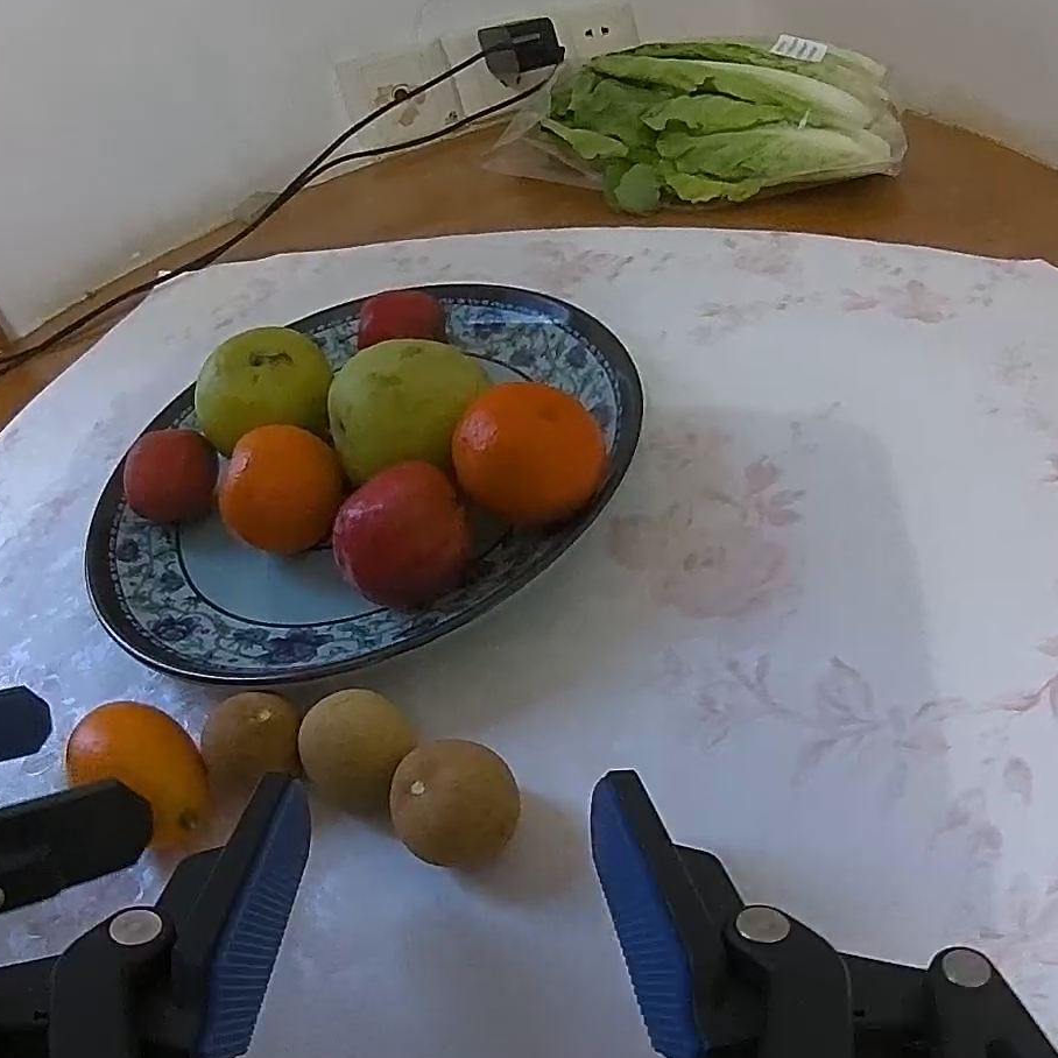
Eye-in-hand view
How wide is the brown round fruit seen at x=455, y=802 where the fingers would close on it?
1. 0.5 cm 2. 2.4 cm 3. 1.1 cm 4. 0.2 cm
2

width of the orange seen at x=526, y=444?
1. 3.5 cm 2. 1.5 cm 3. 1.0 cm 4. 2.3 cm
1

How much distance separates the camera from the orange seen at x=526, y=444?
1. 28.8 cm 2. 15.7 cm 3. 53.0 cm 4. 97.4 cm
2

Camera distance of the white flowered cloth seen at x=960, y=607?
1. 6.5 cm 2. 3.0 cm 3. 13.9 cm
3

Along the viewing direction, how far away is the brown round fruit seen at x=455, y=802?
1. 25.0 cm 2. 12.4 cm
2

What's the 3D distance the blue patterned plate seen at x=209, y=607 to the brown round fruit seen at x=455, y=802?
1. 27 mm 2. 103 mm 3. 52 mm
2

